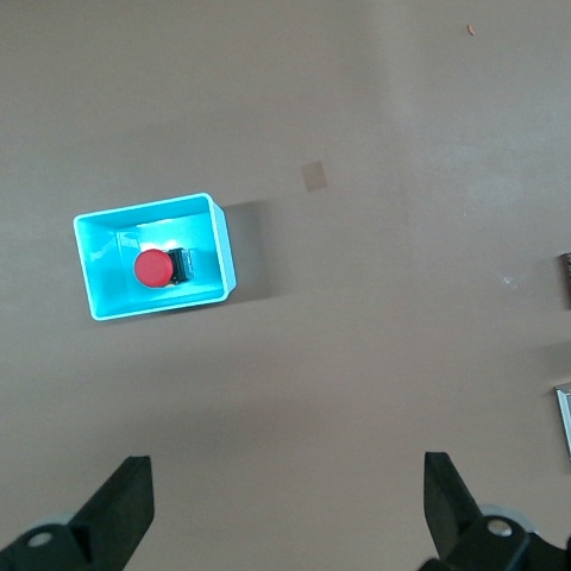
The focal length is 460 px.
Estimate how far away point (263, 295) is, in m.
0.530
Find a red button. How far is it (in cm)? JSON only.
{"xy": [154, 267], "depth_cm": 45.6}
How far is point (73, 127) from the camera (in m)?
0.527
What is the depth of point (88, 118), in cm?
52.5
